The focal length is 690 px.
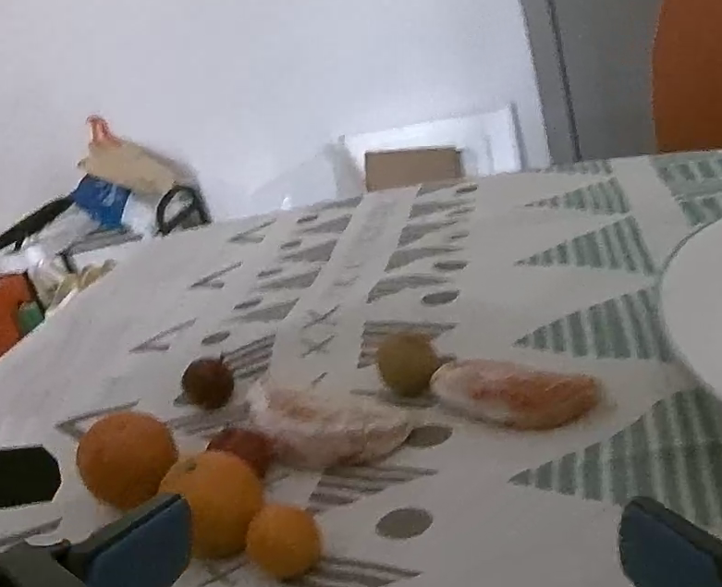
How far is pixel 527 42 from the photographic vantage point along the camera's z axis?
154.3cm

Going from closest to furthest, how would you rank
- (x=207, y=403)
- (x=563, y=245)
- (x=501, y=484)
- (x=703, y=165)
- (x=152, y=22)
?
(x=501, y=484) < (x=207, y=403) < (x=563, y=245) < (x=703, y=165) < (x=152, y=22)

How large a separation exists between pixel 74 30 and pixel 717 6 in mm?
1796

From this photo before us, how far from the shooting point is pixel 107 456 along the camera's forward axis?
0.831ft

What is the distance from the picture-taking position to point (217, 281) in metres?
0.467

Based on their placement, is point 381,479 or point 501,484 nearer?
point 501,484

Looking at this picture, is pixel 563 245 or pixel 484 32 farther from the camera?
pixel 484 32

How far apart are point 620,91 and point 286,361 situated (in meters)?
1.449

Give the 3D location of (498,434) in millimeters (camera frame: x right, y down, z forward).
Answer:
(51, 51, 247)

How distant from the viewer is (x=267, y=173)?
1.888 metres

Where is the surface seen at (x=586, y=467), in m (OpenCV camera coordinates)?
(0.075, 0.057, 0.216)

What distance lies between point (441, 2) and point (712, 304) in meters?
1.500

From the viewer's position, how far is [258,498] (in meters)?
0.228

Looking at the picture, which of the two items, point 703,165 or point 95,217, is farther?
point 95,217

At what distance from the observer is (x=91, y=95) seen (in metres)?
1.916

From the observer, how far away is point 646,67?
1.479 m

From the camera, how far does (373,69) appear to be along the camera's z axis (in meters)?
1.680

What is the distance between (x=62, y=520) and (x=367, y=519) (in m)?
0.140

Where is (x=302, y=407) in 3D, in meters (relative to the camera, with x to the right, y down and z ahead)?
(-0.023, 0.044, 0.268)

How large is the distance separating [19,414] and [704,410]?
13.87 inches

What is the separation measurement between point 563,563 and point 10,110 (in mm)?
2303

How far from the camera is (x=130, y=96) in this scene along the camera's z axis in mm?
1884

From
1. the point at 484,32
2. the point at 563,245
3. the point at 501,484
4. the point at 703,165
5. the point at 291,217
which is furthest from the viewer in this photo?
the point at 484,32
